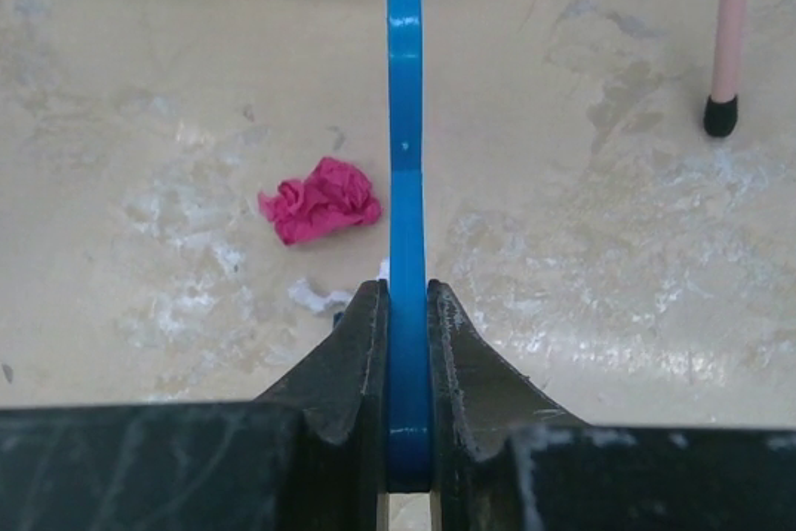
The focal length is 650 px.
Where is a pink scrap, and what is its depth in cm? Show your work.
Position in the image: (326, 202)
Edges: (276, 230), (368, 179)
Apparent size = sqrt((368 - 276)^2 + (230 - 179)^2) = 105 px
Actual size: about 6.6 cm
Depth = focal length * actual size / apparent size = 650 * 6.6 / 105 = 40.9 cm
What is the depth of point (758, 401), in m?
0.36
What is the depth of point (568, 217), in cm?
40.9
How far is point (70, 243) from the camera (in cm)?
44.9
